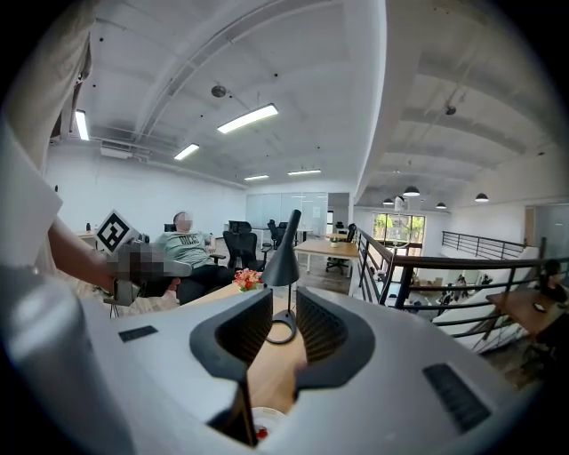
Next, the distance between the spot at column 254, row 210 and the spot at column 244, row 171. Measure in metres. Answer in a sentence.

Going straight from the spot at column 254, row 210 to the spot at column 244, row 171 covers 2.13 meters.

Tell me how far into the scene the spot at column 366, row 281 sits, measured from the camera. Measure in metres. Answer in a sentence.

The spot at column 366, row 281 is at a depth of 1.64 meters.

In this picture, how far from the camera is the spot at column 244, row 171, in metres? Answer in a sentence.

From the viewpoint of this photo, the spot at column 244, row 171 is 6.39 meters away.

